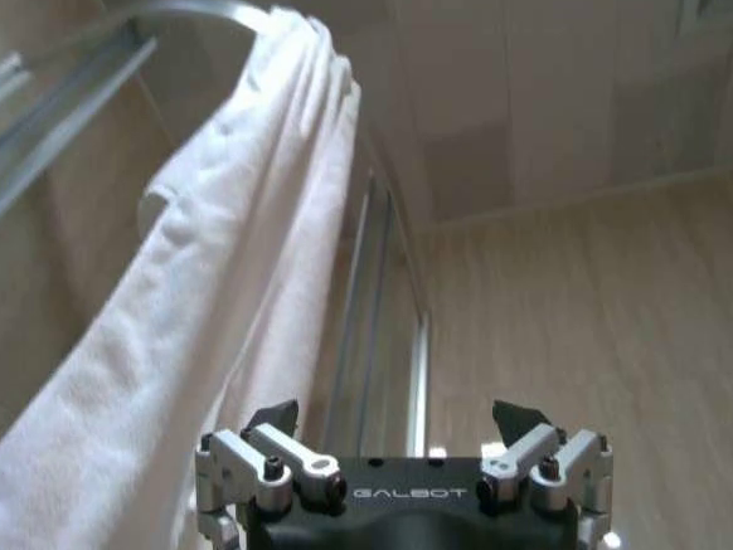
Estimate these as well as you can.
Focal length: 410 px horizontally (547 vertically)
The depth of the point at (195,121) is 1.5 m.
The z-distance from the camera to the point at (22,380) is 1.0 m.
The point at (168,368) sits 0.4 m from the camera.
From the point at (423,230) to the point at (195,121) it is 0.9 m.
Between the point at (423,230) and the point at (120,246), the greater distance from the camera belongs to the point at (423,230).
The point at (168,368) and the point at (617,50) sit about 1.3 m from each other.
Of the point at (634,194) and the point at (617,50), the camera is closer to the point at (617,50).
